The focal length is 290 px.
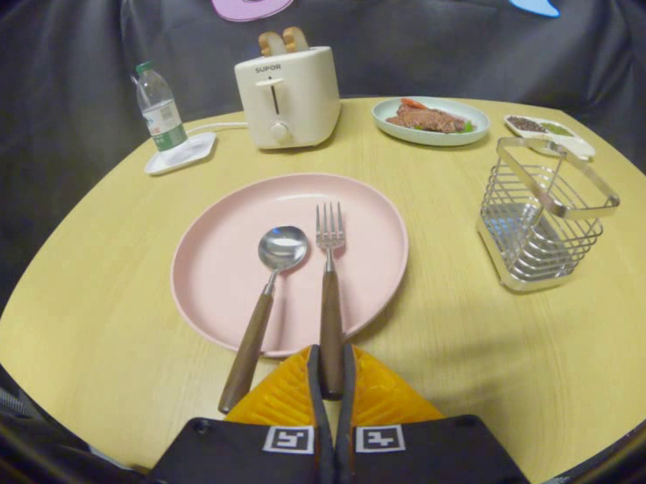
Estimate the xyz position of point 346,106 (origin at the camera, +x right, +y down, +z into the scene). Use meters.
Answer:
(0.050, -0.346, 0.571)

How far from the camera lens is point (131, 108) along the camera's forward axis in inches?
27.62

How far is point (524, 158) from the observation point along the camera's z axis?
0.337 meters

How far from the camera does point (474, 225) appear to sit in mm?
259

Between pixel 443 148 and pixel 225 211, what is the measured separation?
0.320m

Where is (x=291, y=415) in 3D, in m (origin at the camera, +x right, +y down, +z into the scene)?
(-0.012, 0.070, 0.083)

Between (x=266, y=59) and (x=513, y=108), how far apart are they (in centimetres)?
58.4

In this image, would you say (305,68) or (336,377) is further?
(305,68)

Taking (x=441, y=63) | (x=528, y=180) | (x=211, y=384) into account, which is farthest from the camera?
(x=441, y=63)

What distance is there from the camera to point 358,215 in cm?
27.6

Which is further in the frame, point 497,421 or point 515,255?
point 515,255

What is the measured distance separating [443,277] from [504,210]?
8.4cm

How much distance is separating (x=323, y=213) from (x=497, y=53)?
2.366 feet

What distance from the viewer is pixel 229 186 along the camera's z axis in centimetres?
37.4

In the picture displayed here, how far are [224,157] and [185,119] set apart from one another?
0.530 metres

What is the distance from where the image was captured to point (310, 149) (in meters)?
0.422

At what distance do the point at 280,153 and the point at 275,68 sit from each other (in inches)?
6.17

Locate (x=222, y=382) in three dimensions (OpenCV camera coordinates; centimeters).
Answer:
(-7.4, 11.7, 17.6)

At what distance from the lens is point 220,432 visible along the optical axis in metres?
0.063

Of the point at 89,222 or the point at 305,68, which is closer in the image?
the point at 305,68

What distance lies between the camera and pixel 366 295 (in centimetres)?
21.2

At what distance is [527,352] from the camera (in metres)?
0.155

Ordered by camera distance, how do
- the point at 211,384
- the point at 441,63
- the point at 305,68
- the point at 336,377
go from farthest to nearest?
the point at 441,63, the point at 305,68, the point at 211,384, the point at 336,377
